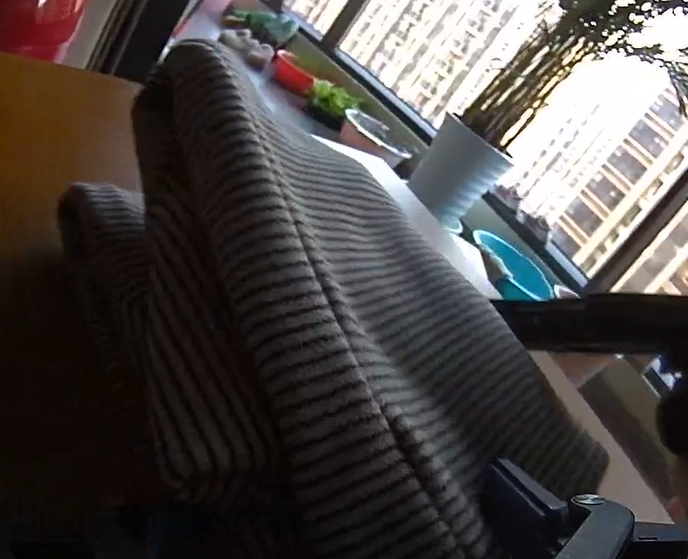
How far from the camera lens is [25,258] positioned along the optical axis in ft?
0.646

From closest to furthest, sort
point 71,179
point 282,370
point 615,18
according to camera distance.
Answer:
point 282,370, point 71,179, point 615,18

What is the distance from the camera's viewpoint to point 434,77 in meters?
2.680

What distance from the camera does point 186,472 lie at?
0.342 feet

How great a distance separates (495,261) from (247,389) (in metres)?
1.749

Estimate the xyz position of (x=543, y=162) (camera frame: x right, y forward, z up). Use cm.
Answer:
(79.8, 221.4, 48.2)

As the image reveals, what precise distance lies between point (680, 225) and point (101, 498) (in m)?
2.154

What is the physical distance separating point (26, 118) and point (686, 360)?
1.092ft

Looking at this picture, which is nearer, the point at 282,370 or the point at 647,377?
the point at 282,370

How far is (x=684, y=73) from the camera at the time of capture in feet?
5.711

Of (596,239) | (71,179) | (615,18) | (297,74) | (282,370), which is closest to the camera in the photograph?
(282,370)

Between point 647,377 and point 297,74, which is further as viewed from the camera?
point 297,74

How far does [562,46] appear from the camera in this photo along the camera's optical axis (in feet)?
6.142

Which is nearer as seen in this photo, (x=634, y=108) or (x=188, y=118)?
(x=188, y=118)

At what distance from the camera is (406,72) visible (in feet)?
9.150

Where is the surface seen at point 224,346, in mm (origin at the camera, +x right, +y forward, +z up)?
(-25, 120, -14)

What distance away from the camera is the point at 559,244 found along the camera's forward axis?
2.193 metres

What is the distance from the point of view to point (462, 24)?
8.382ft

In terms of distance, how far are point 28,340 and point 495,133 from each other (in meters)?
2.045

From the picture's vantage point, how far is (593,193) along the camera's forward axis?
2084 mm

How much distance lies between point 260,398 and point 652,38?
2188mm

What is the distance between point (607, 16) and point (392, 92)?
1230mm

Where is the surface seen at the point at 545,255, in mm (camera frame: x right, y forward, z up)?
(772, 2145, 102)
